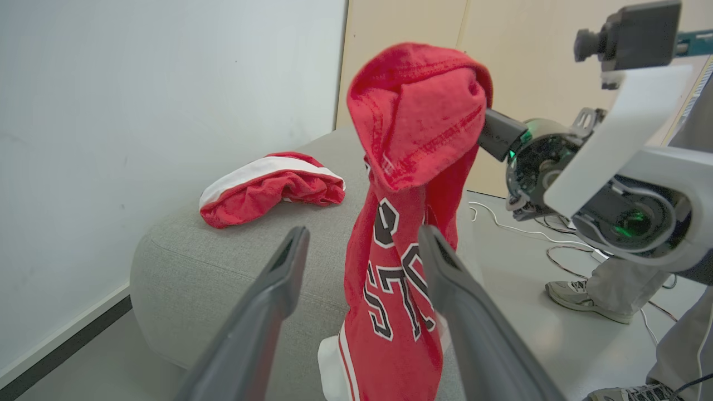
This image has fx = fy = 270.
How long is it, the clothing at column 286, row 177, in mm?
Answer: Looks like 212 mm.
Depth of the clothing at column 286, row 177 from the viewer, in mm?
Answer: 399 mm.
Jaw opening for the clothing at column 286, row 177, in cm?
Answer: Best guess: 7.9 cm.
